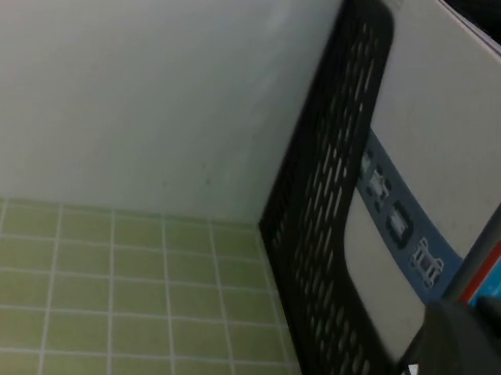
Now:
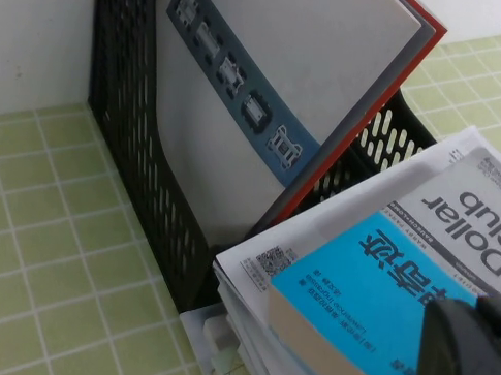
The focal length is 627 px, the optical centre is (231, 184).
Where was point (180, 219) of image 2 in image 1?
[352, 336]
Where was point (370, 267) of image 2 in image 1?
out of view
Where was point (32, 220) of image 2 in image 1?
[189, 314]
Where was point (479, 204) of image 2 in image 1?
out of view
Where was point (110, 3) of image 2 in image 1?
[316, 125]
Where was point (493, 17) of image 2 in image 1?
out of view
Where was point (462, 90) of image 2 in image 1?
out of view
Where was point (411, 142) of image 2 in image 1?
out of view
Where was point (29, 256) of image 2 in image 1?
[180, 347]
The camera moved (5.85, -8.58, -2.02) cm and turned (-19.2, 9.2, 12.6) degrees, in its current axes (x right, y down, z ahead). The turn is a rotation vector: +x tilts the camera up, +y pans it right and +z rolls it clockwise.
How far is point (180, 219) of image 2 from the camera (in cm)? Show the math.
In image 1: (352, 336)
Lens distortion: small
Corrected for the turn = (352, 336) rotated by (19.2, -9.2, -12.6) degrees = (255, 105)
Disparity in y = 105 − 219 = -114 px
Pixels from centre = 105 − 184 = -79 px
Depth = (focal length × move down − pixels from centre × move ahead) ÷ disparity = (627 × (-8.58) − (-79) × (-2.02)) ÷ (-114) = (-5379.66 − 159.58) ÷ (-114) = -5539.24 ÷ (-114) = 48.6 cm
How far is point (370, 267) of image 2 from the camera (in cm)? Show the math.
In image 1: out of view, so can't triangulate
Estimated depth ≈ 41.5 cm
